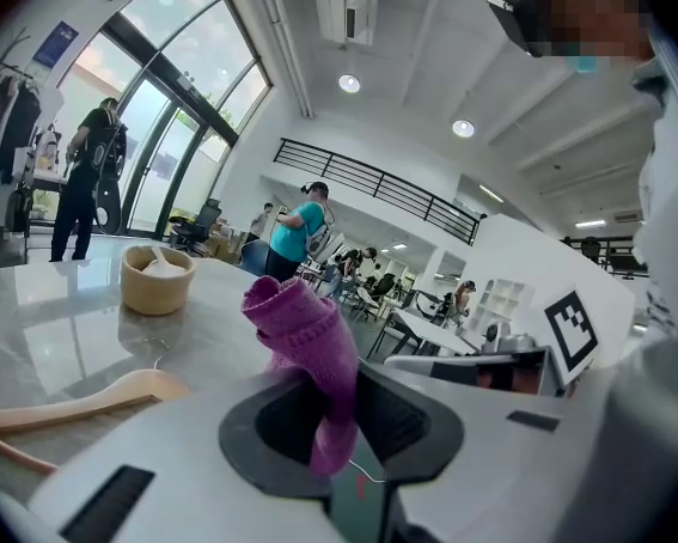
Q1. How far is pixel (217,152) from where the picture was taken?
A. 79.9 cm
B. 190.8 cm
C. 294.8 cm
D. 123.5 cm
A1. C

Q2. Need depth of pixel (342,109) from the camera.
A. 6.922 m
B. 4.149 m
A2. B

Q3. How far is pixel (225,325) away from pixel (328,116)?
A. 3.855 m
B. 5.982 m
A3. B

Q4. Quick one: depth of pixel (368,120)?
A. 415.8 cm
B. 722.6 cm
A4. A

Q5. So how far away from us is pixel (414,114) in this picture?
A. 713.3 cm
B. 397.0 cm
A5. B

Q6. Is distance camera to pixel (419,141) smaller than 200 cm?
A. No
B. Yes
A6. A

